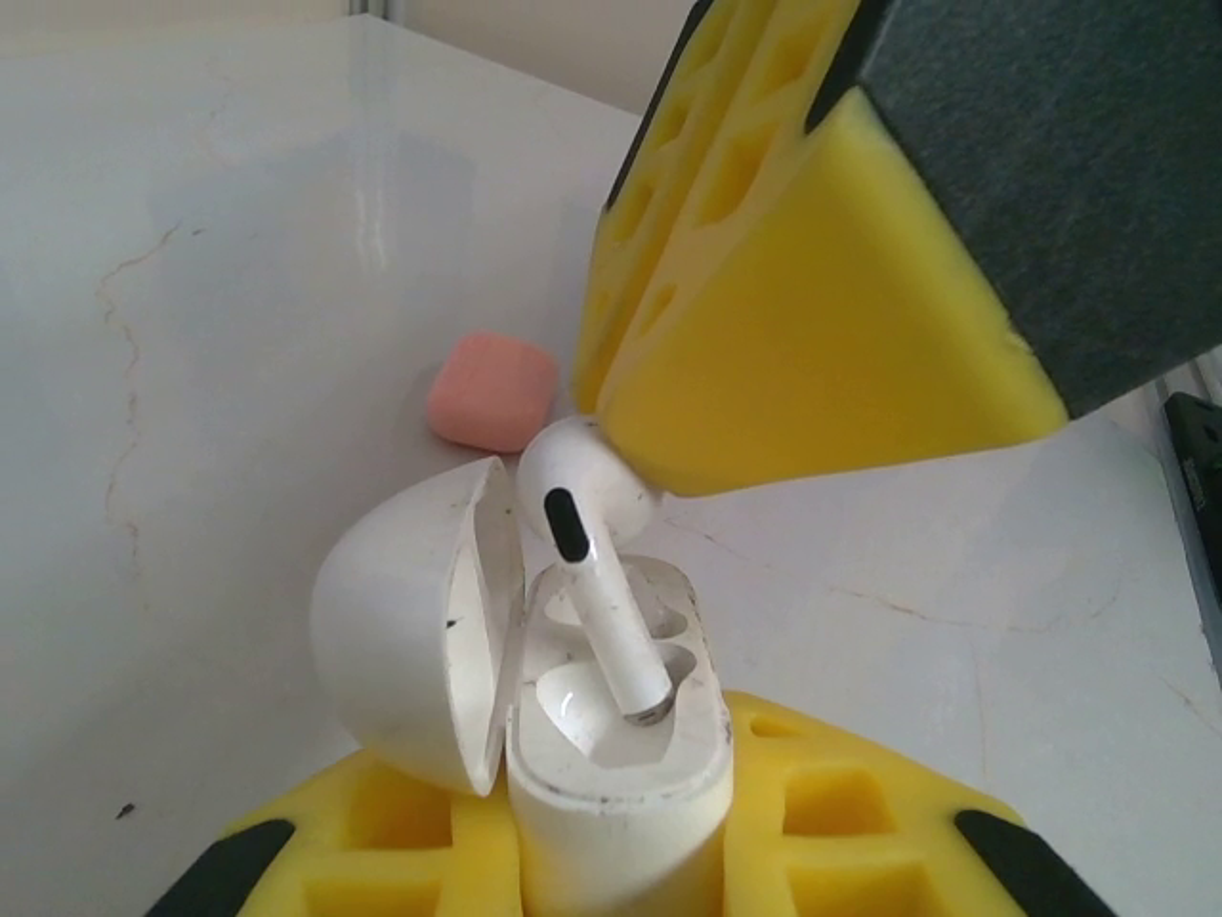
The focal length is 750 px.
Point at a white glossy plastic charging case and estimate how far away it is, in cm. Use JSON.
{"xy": [440, 660], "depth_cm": 5.6}
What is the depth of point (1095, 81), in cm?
5.7
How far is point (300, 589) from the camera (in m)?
0.224
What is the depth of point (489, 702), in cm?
6.6
